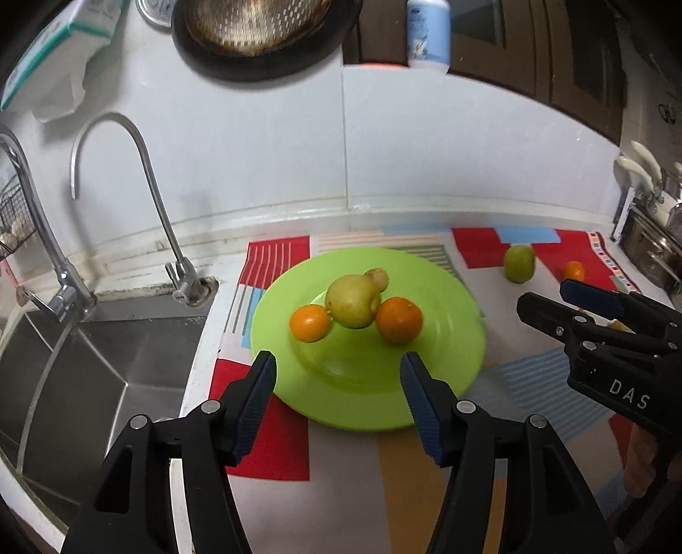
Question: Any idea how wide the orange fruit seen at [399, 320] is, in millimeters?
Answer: Approximately 40 mm.

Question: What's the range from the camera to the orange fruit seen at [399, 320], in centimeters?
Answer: Roughly 21.1 cm.

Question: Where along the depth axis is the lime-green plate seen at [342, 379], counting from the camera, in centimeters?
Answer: Roughly 20.5 cm from the viewpoint.

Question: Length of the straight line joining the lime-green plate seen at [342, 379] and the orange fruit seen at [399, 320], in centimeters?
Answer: ~6.8 cm

